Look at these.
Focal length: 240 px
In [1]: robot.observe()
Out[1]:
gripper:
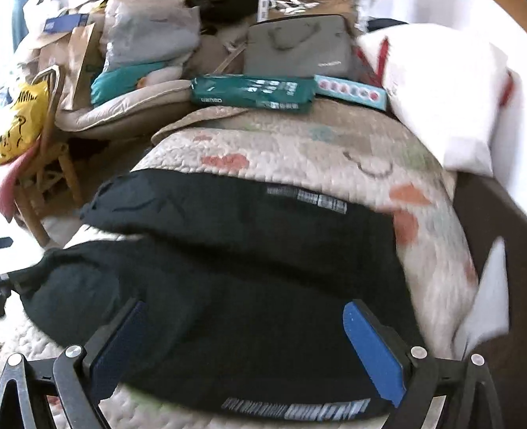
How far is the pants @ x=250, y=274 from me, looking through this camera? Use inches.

10.5

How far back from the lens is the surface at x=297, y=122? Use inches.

22.7

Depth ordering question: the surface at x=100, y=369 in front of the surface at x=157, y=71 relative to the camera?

Yes

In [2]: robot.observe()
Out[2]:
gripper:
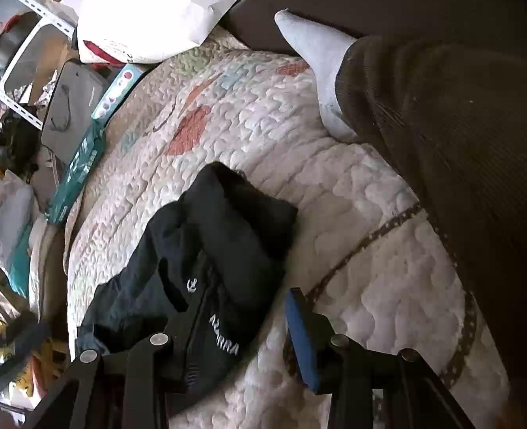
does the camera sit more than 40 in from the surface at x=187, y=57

No

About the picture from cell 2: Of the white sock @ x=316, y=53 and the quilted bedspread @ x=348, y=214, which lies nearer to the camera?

quilted bedspread

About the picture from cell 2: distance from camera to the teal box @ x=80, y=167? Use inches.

19.6

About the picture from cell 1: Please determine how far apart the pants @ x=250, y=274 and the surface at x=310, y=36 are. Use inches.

30.7

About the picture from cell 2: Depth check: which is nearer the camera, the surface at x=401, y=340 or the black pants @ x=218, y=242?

surface at x=401, y=340

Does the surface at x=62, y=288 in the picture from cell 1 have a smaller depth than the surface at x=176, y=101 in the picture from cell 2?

Yes

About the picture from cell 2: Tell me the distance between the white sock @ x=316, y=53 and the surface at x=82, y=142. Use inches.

26.4

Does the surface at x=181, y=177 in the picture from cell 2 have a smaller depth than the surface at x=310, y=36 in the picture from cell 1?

Yes

